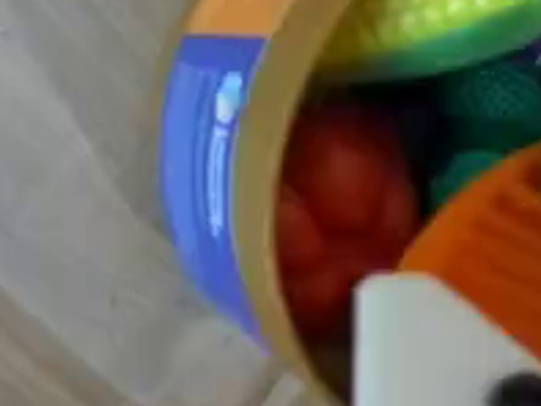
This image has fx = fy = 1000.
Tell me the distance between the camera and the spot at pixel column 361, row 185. Seen from the camera, the spot at pixel column 361, row 185 lies at a depth of 0.251 m.
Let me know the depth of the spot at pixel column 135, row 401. The spot at pixel column 135, row 401 sits 0.305 m from the camera.
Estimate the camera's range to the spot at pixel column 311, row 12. Measured from the camera, the spot at pixel column 311, row 12 is 0.223 m away.
